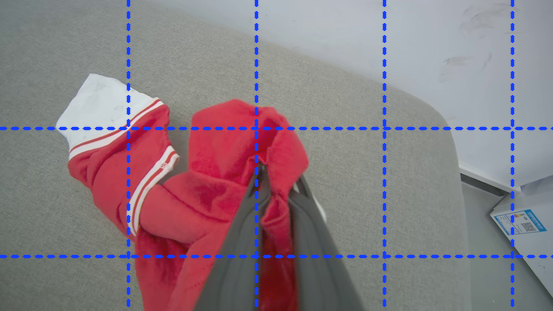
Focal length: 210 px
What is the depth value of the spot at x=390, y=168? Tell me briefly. The depth is 0.300 m.
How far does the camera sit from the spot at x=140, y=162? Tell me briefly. Roughly 0.194 m from the viewpoint.
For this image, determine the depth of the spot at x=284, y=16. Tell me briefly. The camera is 0.496 m from the spot at x=284, y=16.
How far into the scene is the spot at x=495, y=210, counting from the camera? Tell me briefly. 0.686 m or so.
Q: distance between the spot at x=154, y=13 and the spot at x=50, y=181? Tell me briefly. It comes to 0.339 m.
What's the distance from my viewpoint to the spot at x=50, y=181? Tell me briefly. I'd estimate 0.218 m.
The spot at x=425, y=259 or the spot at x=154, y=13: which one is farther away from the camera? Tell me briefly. It would be the spot at x=154, y=13.
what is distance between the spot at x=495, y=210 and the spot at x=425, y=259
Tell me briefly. Straight line: 0.717 m.
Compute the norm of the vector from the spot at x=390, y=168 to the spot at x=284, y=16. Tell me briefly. The distance is about 0.424 m.
